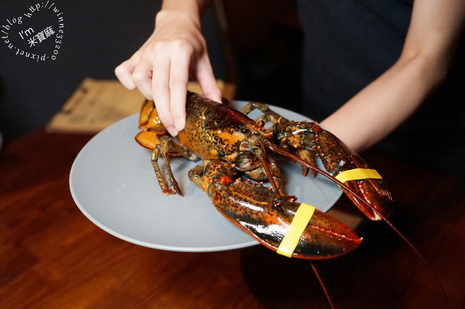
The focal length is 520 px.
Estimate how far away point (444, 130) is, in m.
0.731
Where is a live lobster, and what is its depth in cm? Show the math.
Pixel: (256, 161)
Opposite edges: (140, 117), (444, 293)
Apparent span = sqrt((444 - 140)^2 + (293 - 117)^2) = 351 px
True span: about 39.1 cm
Distance from the camera = focal length * true span / apparent span = 520 * 39.1 / 351 = 57.9 cm
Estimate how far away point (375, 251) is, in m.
0.595
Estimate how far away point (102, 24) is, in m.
0.546
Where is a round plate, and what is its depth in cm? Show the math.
Pixel: (158, 214)
Opposite edges: (69, 183), (329, 207)
Apparent span = sqrt((329 - 69)^2 + (207 - 183)^2) = 261 px
True span: about 28.7 cm
Distance from the camera = focal length * true span / apparent span = 520 * 28.7 / 261 = 57.2 cm
